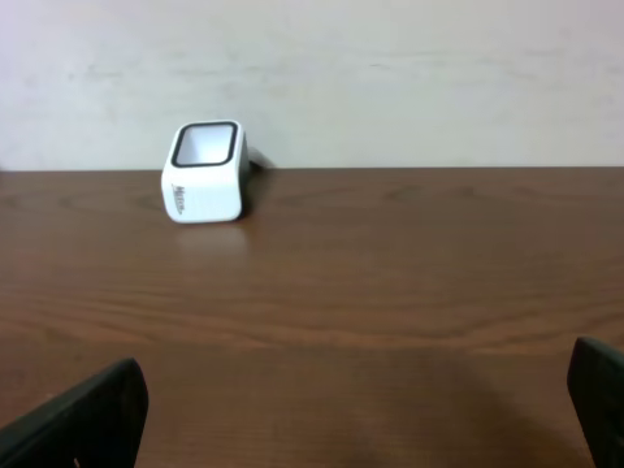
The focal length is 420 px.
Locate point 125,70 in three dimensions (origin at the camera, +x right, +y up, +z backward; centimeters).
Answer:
(-24.8, 21.8, -58.0)

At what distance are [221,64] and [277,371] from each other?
413 mm

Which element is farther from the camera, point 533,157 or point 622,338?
point 533,157

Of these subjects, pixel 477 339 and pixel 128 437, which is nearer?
pixel 128 437

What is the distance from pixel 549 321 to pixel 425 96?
330mm

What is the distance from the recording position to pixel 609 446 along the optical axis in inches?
3.07

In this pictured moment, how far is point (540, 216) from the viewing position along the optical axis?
0.455 m

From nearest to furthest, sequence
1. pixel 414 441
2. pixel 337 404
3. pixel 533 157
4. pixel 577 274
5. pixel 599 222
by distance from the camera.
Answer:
pixel 414 441, pixel 337 404, pixel 577 274, pixel 599 222, pixel 533 157

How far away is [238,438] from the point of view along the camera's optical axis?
0.266 meters

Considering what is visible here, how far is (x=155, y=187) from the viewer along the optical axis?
1.965 feet

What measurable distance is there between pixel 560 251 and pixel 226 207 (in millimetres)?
356

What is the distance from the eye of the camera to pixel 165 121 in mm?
610

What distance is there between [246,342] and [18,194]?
0.473 meters

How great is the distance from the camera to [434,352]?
30.6cm

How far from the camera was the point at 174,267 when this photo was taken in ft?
1.413

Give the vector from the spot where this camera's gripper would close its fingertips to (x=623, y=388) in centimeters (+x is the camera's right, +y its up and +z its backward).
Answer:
(4.9, 0.6, 2.3)

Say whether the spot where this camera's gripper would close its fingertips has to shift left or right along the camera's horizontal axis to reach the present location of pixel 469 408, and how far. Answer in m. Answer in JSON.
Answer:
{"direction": "right", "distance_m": 0.095}

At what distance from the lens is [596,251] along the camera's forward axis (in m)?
0.392

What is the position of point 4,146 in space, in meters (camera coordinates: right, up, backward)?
(-0.466, 0.134, -0.675)

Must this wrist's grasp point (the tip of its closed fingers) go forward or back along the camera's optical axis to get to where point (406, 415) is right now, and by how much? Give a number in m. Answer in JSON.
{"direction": "forward", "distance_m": 0.172}

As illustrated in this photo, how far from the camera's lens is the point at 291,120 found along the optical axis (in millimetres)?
579

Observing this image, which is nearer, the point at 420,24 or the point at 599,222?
the point at 599,222

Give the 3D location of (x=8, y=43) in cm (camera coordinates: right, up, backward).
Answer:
(-40.0, 25.3, -58.6)

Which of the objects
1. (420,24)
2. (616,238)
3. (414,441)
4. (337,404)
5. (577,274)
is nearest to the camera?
(414,441)

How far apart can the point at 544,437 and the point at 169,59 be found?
0.574m

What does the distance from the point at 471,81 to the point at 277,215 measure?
29.5 centimetres

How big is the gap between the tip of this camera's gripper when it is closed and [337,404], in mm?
201
